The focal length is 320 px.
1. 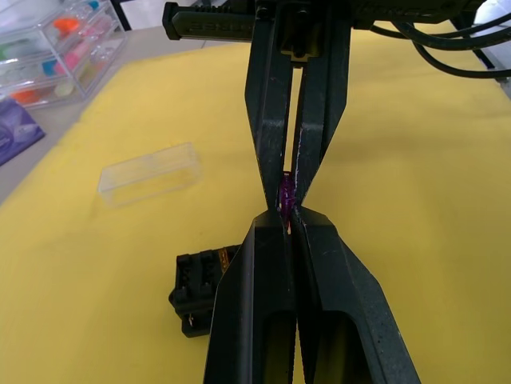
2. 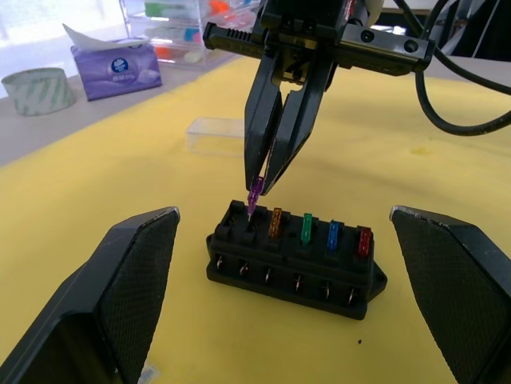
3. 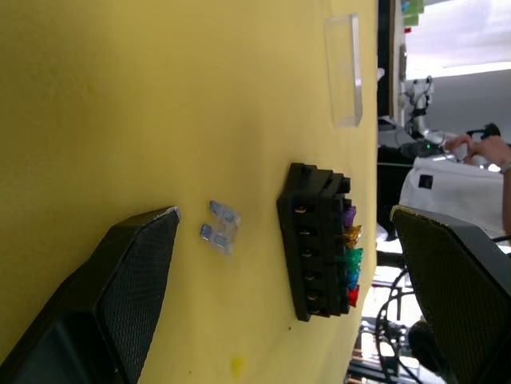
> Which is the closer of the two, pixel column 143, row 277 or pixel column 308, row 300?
pixel column 143, row 277
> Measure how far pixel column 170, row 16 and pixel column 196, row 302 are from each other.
approximately 9.4 centimeters
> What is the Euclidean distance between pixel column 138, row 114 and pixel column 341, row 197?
approximately 13.0 centimeters
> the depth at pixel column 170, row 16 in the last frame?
approximately 9.6 centimeters
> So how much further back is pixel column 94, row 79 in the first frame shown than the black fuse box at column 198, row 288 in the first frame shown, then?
approximately 36.9 centimeters
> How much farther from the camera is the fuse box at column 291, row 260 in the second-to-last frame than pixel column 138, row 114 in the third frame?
8.7 centimeters
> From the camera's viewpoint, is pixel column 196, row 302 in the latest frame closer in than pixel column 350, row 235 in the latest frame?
yes
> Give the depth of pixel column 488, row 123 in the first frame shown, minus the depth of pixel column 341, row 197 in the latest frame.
8.6 centimeters
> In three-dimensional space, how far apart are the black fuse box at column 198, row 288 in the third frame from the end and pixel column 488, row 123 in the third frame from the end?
approximately 27.5 centimeters
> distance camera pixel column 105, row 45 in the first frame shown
approximately 62.0 centimeters
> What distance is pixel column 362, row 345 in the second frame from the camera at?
approximately 15.9 centimeters
